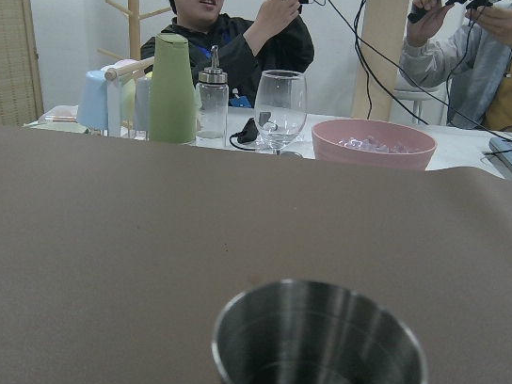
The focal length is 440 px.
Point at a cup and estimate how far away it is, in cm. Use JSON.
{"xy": [294, 340], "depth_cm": 11.9}
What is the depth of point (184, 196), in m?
0.439
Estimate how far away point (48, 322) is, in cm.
26.4
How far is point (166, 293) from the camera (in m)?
0.296
